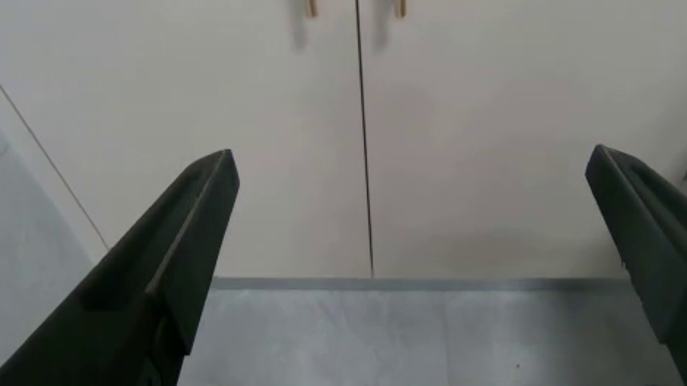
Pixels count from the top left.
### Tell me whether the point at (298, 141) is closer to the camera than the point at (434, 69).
no

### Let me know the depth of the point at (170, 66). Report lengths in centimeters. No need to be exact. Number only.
48

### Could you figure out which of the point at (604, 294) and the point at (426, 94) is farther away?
point at (604, 294)

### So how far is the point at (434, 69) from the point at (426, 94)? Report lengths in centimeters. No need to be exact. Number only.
3

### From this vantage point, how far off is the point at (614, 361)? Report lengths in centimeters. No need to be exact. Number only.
72

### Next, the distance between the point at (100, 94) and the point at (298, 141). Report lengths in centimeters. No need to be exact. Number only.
21

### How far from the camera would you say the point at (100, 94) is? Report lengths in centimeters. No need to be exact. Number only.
51

